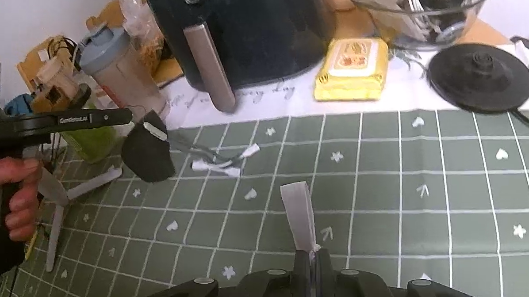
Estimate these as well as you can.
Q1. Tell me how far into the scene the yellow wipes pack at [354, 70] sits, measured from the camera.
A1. Approx. 414 mm.

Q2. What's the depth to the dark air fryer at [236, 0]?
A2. Approx. 378 mm.

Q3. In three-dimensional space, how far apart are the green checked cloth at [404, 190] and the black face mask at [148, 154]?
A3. Approx. 330 mm.

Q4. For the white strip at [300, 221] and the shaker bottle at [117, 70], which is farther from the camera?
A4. The shaker bottle.

